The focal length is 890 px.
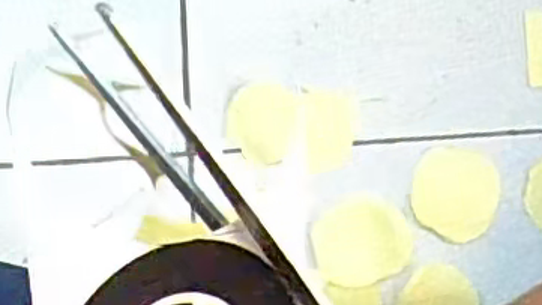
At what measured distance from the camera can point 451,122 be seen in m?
0.52

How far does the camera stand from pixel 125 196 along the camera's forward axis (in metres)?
0.51

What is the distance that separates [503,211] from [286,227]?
12.3 cm

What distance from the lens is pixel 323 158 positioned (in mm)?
515

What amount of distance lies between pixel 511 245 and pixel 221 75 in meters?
0.19

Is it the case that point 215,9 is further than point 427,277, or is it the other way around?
point 215,9

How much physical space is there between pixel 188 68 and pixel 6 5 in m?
0.12

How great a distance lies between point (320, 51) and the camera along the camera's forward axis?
0.54 metres

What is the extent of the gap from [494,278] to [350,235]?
8.1 cm

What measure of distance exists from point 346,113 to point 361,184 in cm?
4.4

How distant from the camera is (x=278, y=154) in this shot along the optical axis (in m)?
0.52

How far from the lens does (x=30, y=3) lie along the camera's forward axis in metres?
0.56

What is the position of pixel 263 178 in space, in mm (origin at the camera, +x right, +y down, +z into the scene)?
(-4, 15, 509)

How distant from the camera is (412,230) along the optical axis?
1.619ft

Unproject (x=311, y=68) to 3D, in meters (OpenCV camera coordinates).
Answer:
(0.024, -0.050, 0.533)

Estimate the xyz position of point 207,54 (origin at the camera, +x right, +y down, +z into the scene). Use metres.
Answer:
(-0.038, -0.059, 0.537)

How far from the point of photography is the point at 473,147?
0.51 m

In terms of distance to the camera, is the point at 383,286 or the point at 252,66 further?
the point at 252,66

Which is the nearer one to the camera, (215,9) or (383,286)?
(383,286)

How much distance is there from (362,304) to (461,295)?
0.05 meters

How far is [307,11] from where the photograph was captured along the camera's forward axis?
548 mm
